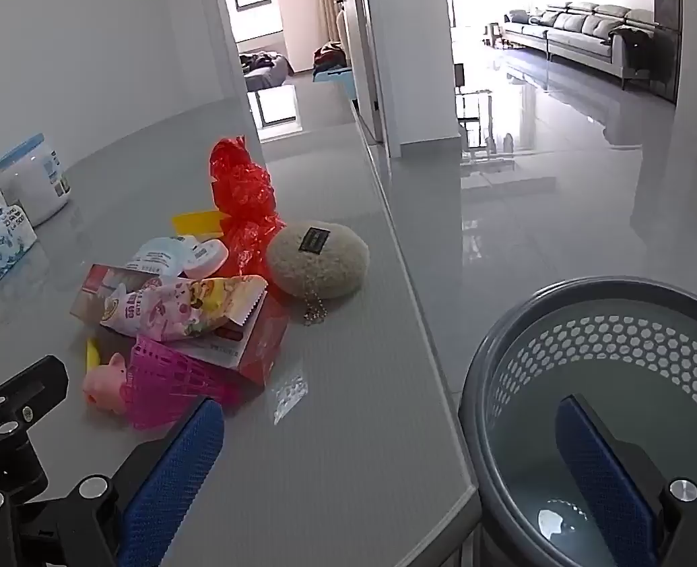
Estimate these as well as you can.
The z-distance from the camera to pixel (165,398) is 216 millimeters.
Measured from the camera, the farther of pixel (322,29) and pixel (472,146) is pixel (322,29).
Of pixel (559,356) and pixel (379,375), the one with the larger depth is pixel (559,356).
The photo places pixel (230,508) at a depth of 192 millimeters.
The photo places pixel (522,154) at a depth of 2177 millimeters.
Measured point to point, pixel (472,146) and pixel (230,508) are 2476 millimeters apart.
